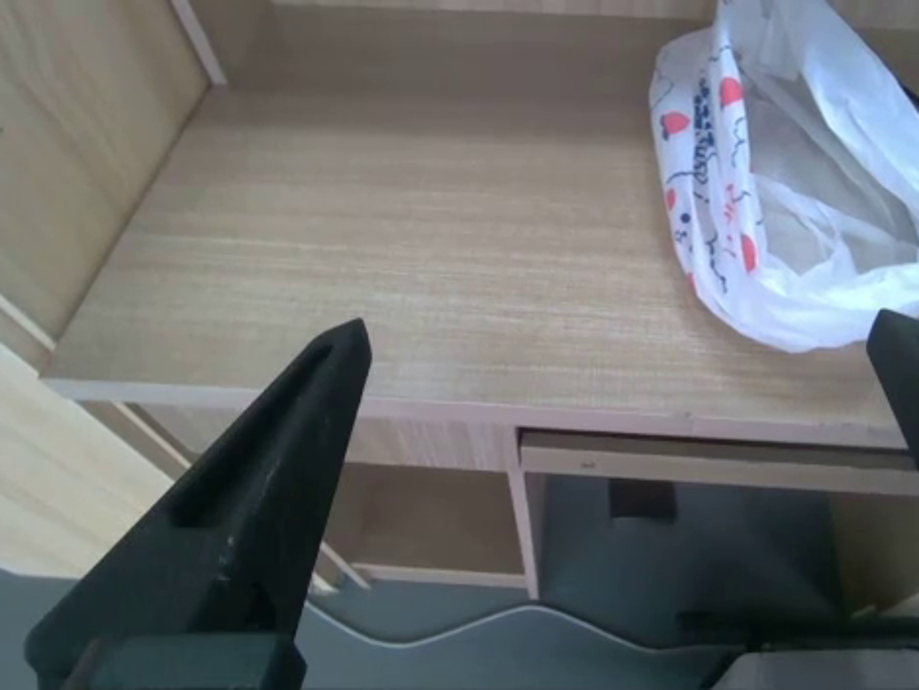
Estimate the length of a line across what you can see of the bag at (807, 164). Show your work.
True size ≈ 20.0 cm
Endpoints: (674, 241), (912, 105)
Size in pixels = √((912 - 674)² + (241 - 105)²) = 274 px
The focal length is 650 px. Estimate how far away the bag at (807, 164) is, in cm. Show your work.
Distance from the camera = focal length · true size / size in pixels = 650 · 20.0 / 274 = 47.4 cm
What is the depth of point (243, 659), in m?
0.064
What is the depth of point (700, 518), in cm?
105.1
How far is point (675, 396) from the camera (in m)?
0.411
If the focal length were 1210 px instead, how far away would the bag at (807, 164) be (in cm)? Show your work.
Distance from the camera = focal length · true size / size in pixels = 1210 · 20.0 / 274 = 88.3 cm
